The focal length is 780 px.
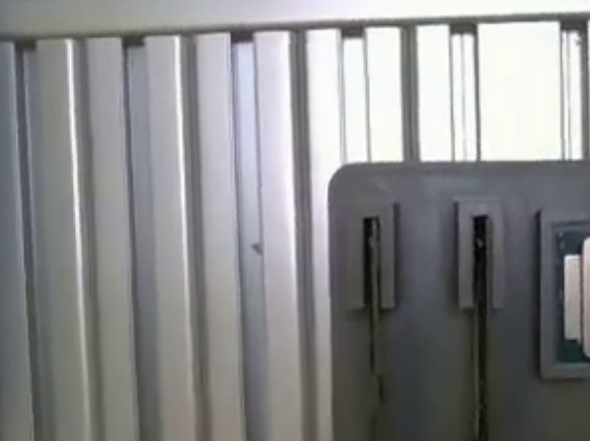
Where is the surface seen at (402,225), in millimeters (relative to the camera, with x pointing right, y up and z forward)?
(38, -2, 276)

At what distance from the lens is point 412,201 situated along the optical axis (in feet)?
0.904

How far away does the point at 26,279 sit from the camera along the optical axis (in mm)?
307

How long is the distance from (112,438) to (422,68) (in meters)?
0.179

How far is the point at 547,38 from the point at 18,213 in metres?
0.205

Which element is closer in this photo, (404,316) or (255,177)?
(404,316)

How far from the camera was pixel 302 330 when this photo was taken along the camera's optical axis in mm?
289

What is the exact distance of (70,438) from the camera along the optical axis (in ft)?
0.993

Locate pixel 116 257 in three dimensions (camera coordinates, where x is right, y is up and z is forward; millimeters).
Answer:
(-65, -14, 302)

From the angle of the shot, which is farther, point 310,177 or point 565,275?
point 310,177

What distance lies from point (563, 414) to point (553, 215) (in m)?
0.071

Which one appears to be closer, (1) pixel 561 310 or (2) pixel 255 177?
(1) pixel 561 310

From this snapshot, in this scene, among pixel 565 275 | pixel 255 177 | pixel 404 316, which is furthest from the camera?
pixel 255 177

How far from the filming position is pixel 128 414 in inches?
11.79

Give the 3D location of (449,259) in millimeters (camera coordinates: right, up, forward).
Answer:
(55, -14, 272)

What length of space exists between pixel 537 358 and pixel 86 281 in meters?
0.169

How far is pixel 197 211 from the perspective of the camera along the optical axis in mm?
298

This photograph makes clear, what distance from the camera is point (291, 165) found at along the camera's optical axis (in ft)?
0.959

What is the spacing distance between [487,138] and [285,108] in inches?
2.94

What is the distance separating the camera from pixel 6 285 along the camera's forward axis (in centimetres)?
30.8

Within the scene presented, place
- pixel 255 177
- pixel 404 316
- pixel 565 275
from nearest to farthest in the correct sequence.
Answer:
1. pixel 565 275
2. pixel 404 316
3. pixel 255 177

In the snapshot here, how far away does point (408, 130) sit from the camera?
0.938 ft

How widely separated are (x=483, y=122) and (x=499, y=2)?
0.043 m
